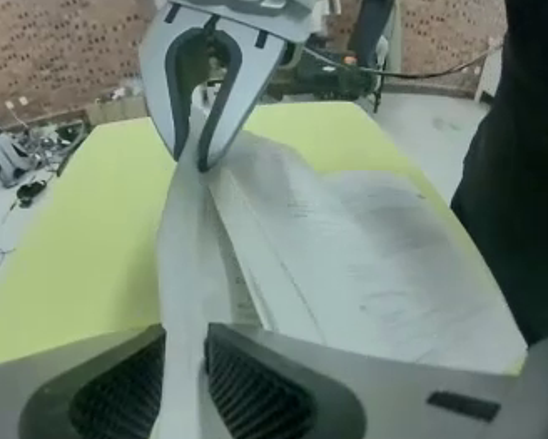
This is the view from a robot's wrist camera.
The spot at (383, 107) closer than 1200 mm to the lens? no
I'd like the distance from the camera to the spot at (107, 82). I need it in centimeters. about 206.9 cm
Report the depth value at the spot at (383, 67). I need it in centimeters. about 203.5 cm
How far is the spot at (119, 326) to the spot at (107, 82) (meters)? about 2.908 m
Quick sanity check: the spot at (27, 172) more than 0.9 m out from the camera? yes
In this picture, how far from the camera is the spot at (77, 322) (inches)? about 8.3 in
